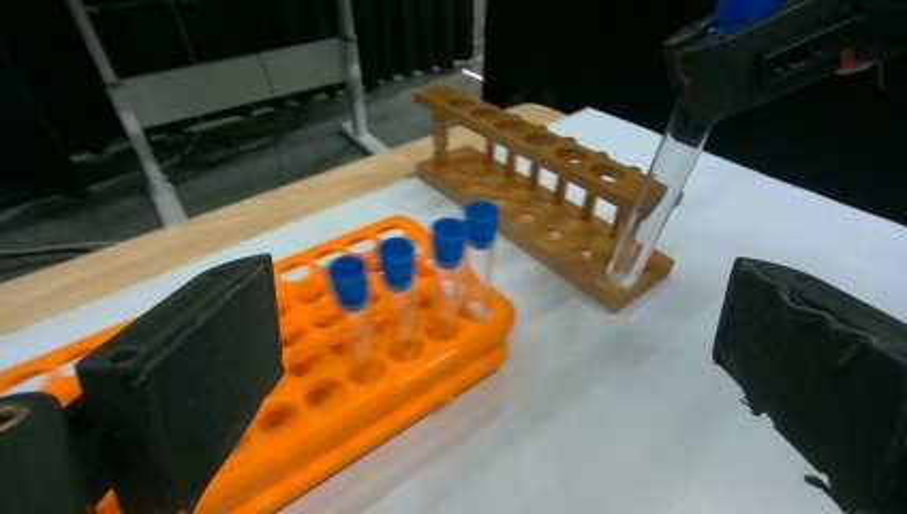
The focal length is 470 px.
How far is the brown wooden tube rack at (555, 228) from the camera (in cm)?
38.2
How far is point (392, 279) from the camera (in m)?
0.193
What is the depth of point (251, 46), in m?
1.818
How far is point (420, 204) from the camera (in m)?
0.425
